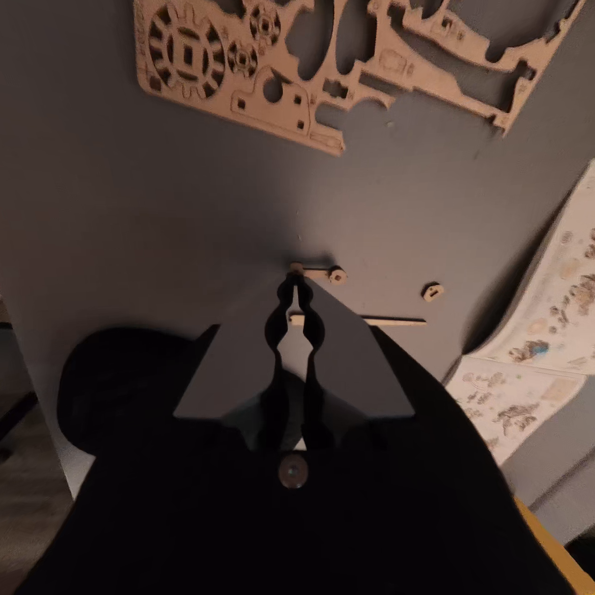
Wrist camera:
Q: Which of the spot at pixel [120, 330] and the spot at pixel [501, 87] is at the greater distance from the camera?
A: the spot at pixel [120, 330]
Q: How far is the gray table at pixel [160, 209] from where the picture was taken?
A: 0.140 m
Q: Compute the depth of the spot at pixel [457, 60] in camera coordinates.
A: 0.121 m
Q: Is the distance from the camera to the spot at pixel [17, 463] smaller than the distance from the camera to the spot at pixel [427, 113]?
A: no
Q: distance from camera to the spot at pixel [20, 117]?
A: 0.116 m
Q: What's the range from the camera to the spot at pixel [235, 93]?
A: 0.116 m
